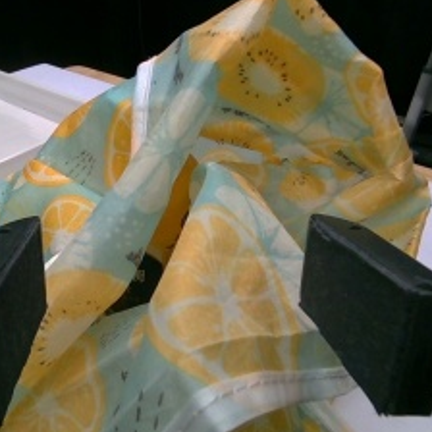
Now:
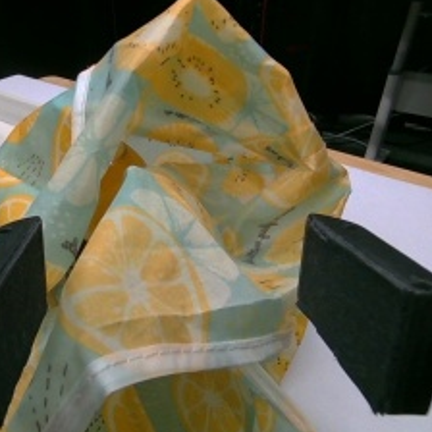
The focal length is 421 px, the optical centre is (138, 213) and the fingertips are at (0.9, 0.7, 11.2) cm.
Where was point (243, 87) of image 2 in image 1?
[320, 85]
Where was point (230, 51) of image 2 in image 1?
[313, 44]
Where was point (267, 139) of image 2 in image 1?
[339, 143]
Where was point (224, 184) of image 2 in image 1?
[281, 187]
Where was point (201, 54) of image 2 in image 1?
[275, 48]
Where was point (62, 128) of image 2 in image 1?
[117, 123]
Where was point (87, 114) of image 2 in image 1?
[151, 110]
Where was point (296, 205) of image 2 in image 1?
[370, 216]
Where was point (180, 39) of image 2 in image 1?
[263, 29]
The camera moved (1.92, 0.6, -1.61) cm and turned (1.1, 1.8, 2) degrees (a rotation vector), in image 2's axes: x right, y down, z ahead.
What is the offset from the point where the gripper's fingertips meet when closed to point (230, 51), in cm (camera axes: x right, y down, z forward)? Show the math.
Match in image 1: (313, 44)
Lens distortion: small
Corrected for the turn = (313, 44) rotated by (-1.1, -1.8, -2) degrees = (291, 50)
Parallax in x = 291 - 230 = 61 px
Pixels from centre = 291 - 138 = 153 px
Depth = (focal length * move right - pixels from centre * move ahead) / parallax = (421 * 1.92 - 153 * (-1.61)) / 61 = (808.32 - (-246.33)) / 61 = 1054.65 / 61 = 17.3 cm
Right of the camera = (x - centre x) * depth / focal length = (230 - 138) * 17.3 / 421 = 3.8 cm
Down from the camera = (y - centre y) * depth / focal length = (51 - 213) * 17.3 / 421 = -6.7 cm
Offset = (right, down, depth) - fingertips = (3.8, -6.7, 17.3) - (0.9, 0.7, 11.2) = (2.9, -7.4, 6.1) cm
Between the fingers? no
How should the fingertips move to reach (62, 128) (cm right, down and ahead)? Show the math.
Match in image 1: (117, 123)
Lens distortion: small
Corrected for the turn = (117, 123) rotated by (-1.1, -1.8, -2) degrees = (101, 132)
Parallax in x = 101 - 62 = 39 px
Pixels from centre = 101 - 138 = -37 px
Depth = (focal length * move right - pixels from centre * move ahead) / parallax = (421 * 1.92 - (-37) * (-1.61)) / 39 = (808.32 - 59.57) / 39 = 748.75 / 39 = 19.2 cm
Right of the camera = (x - centre x) * depth / focal length = (62 - 138) * 19.2 / 421 = -3.5 cm
Down from the camera = (y - centre y) * depth / focal length = (128 - 213) * 19.2 / 421 = -3.9 cm
Offset = (right, down, depth) - fingertips = (-3.5, -3.9, 19.2) - (0.9, 0.7, 11.2) = (-4.4, -4.6, 8.0) cm
Between the fingers? no
